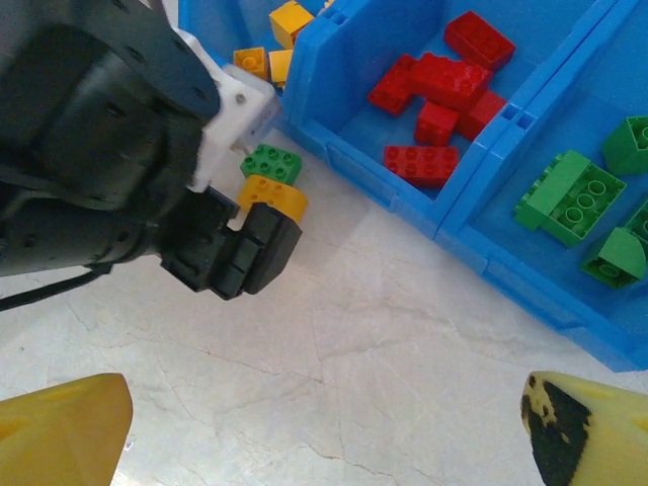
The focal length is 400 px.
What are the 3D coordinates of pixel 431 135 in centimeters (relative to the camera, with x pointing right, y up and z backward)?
(10.1, 9.8, -35.6)

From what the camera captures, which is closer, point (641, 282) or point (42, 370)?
point (641, 282)

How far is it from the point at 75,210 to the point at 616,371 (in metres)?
0.34

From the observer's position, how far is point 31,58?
110 mm

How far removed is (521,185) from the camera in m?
0.35

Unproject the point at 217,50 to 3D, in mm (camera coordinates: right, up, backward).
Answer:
(-103, 195, -397)

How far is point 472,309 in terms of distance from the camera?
0.32 metres

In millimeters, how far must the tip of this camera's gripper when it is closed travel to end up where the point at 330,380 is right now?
233

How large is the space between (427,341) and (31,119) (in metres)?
0.29

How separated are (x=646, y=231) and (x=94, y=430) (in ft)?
1.21

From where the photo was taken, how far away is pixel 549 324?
28.2cm

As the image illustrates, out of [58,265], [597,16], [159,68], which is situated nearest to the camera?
[159,68]

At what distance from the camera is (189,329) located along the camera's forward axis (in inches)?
13.41

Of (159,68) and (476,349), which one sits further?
(476,349)

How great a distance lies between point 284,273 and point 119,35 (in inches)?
9.61

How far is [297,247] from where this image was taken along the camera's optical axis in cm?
35.6

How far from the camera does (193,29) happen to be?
361mm

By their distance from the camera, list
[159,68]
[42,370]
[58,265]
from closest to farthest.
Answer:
[159,68], [58,265], [42,370]

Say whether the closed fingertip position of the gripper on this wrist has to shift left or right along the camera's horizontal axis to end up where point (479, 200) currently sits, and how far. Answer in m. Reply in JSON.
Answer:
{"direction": "right", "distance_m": 0.106}

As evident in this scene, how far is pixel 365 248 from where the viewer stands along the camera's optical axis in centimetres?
34.9

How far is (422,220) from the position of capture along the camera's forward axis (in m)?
0.30

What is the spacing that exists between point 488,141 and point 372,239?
0.442 ft

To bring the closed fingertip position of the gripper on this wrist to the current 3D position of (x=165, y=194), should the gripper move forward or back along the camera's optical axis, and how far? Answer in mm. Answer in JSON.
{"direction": "forward", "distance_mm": 79}

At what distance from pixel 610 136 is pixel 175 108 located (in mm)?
361

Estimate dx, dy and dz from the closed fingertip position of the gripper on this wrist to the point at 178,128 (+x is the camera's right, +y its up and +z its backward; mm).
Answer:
(-52, 77, -50)

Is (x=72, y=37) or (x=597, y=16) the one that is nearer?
(x=72, y=37)

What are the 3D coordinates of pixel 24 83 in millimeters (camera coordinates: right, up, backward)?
(-84, 46, -113)
